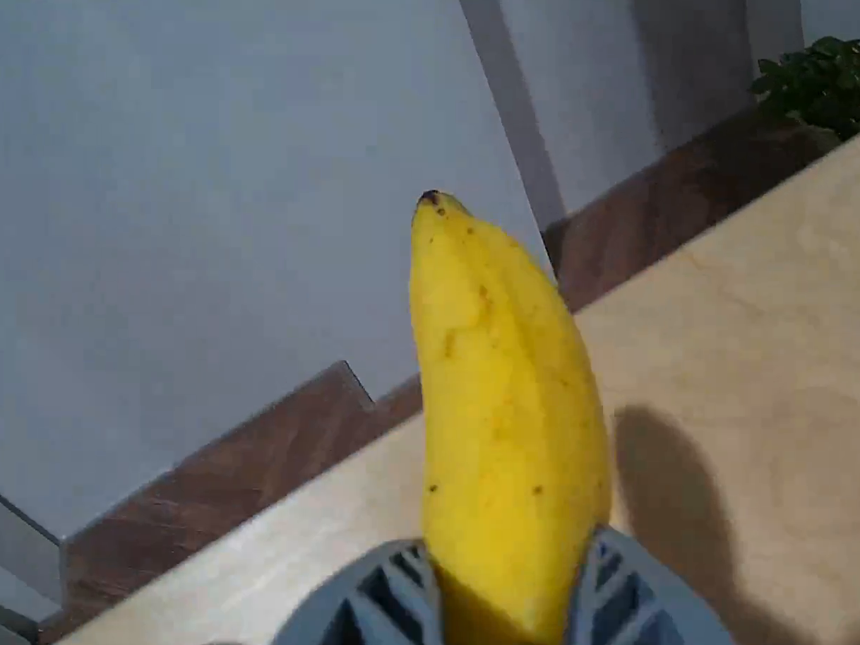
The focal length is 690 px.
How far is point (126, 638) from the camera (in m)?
0.290
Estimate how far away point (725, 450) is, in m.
0.268
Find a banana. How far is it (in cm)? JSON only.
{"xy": [515, 429], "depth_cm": 11.4}
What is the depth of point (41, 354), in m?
1.282
